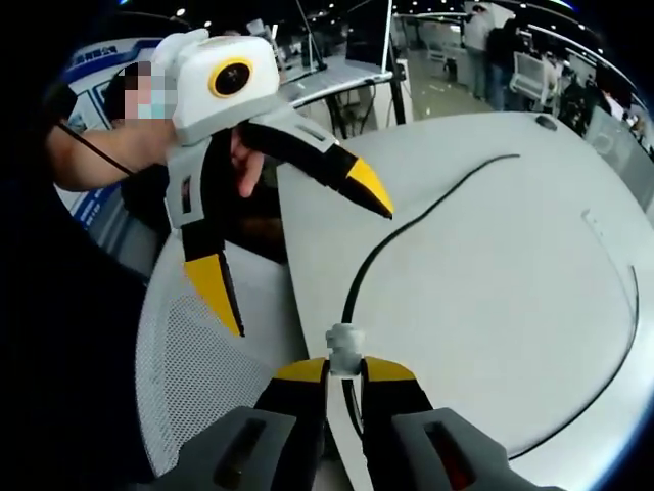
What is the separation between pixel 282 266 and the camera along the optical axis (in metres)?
0.34

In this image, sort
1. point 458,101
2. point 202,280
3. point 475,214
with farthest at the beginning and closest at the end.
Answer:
point 458,101 → point 475,214 → point 202,280

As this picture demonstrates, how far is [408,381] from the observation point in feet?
0.25

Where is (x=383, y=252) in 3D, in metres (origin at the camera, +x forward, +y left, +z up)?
(0.294, -0.064, 0.003)

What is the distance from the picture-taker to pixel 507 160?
1.102 ft

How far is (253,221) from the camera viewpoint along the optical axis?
643mm

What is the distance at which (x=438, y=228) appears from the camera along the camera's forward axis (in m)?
0.29

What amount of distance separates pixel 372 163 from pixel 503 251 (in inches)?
11.71

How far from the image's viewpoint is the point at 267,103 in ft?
0.39

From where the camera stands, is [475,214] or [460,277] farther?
[475,214]

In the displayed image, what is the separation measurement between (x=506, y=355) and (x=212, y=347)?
0.34 meters

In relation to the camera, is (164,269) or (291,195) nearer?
(164,269)

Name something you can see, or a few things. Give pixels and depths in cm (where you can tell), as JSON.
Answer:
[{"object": "cable", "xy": [384, 242]}, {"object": "gland", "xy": [345, 346], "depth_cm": 11.2}]

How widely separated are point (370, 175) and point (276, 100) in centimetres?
9.0

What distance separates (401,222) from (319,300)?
165 millimetres

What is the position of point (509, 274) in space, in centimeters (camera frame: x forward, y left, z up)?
(22.4, -23.3, -2.7)

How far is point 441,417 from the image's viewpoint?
0.05m

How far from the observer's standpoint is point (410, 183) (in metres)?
0.35
